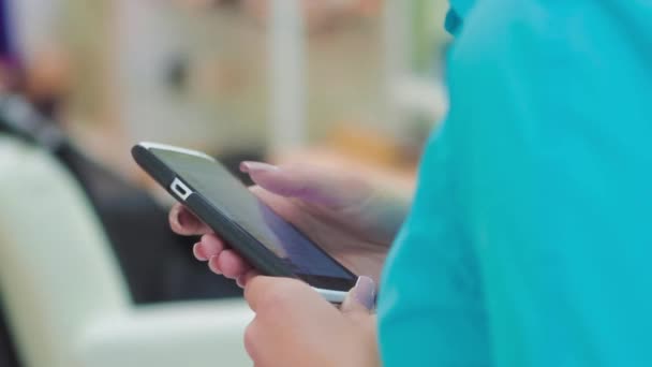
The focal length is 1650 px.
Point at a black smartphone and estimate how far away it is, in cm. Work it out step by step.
Pixel: (243, 218)
Edges: (141, 143), (344, 293)
Span in pixels = √((344 - 141)² + (293 - 143)²) = 252 px
Actual span ≈ 12.3 cm
Depth = focal length · actual span / span in pixels = 1650 · 12.3 / 252 = 80.5 cm
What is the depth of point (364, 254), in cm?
86.0
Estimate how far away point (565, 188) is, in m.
0.62
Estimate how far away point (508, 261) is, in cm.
62.3
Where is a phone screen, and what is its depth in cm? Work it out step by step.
Pixel: (253, 217)
Edges: (152, 148), (347, 281)
Span in pixels = √((347 - 152)² + (281 - 148)²) = 236 px
Actual span ≈ 11.7 cm
Depth = focal length · actual span / span in pixels = 1650 · 11.7 / 236 = 81.8 cm
